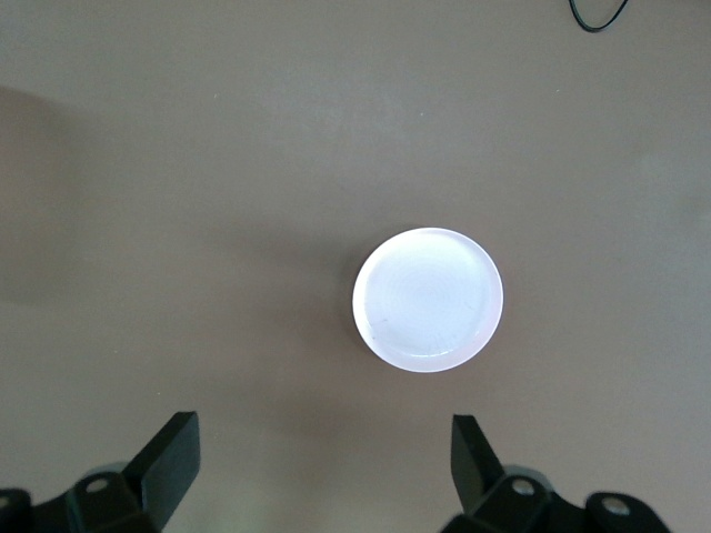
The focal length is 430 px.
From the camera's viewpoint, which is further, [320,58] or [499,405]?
[499,405]

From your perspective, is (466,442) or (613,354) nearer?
(466,442)

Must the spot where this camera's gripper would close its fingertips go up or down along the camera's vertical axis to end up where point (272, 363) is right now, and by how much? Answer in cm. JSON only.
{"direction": "down", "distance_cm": 6.6}

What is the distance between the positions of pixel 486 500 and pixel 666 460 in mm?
669

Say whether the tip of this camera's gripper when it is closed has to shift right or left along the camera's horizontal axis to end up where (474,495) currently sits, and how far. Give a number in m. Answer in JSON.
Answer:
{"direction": "right", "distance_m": 0.044}

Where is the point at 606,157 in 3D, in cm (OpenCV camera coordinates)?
(29.6, -13.3, 50.9)

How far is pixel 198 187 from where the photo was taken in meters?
0.518

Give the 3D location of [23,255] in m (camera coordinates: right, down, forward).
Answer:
(-0.421, -0.015, 0.536)

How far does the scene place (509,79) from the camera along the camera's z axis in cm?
49.1

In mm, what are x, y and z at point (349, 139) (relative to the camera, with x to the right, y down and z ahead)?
(-11, -152, 506)

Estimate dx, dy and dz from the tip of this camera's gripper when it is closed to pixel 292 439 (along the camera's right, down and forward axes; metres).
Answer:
(-0.080, 0.176, 0.427)

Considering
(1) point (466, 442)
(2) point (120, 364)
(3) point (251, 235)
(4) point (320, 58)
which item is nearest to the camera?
(1) point (466, 442)

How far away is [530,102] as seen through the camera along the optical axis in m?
0.496

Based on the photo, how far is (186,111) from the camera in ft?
1.638

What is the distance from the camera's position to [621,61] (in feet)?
1.598

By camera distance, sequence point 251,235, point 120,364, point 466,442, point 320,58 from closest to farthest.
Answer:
point 466,442
point 320,58
point 251,235
point 120,364

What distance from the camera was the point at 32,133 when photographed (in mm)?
505

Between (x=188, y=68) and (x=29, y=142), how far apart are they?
0.699 ft

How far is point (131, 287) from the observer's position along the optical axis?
54.4 cm

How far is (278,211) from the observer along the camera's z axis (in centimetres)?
52.4

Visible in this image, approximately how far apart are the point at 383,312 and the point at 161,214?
11.79 inches

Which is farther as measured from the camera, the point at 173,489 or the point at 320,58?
the point at 320,58

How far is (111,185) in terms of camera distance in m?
0.517

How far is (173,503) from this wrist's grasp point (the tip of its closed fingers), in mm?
58

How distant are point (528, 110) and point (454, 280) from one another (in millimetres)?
217

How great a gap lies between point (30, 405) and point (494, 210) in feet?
2.188

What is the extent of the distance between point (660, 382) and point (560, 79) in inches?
16.40
